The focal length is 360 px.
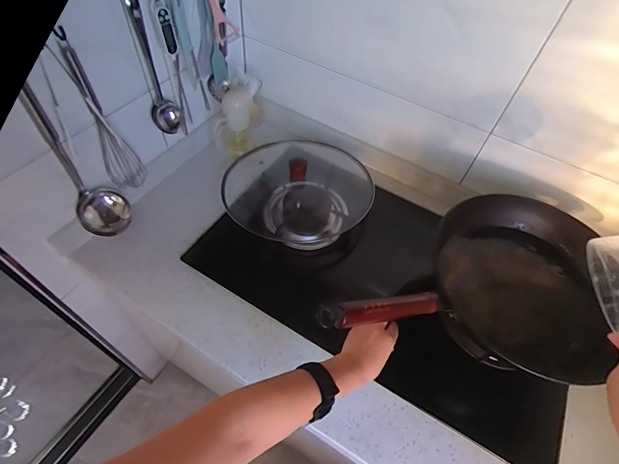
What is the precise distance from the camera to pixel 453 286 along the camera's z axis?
1.932 ft

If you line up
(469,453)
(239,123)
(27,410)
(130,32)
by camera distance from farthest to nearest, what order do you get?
(27,410) → (239,123) → (130,32) → (469,453)

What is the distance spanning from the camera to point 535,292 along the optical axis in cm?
60.5

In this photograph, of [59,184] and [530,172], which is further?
[530,172]

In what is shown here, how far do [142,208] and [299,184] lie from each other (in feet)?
1.047

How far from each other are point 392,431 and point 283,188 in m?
0.503

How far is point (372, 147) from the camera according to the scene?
0.813m

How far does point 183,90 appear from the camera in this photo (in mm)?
721

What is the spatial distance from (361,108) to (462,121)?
220mm

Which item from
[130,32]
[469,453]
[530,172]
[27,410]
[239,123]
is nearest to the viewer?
[469,453]

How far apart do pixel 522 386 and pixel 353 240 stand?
16.87 inches

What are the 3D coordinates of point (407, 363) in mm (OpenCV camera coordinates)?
(206, 276, 747)

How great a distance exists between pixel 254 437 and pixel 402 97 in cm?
65.7

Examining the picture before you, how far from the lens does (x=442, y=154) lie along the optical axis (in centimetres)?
76.6

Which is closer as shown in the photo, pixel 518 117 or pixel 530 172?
pixel 518 117

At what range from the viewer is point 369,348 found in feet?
1.688

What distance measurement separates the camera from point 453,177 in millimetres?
791

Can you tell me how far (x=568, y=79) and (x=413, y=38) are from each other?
10.27 inches

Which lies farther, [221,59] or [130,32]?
[221,59]

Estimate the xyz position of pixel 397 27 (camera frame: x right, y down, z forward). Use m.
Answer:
(0.158, -0.368, 0.636)

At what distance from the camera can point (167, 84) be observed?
69.0 cm

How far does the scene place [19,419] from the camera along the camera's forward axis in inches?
74.35

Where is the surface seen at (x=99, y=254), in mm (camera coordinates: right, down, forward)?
(-399, 43, 682)
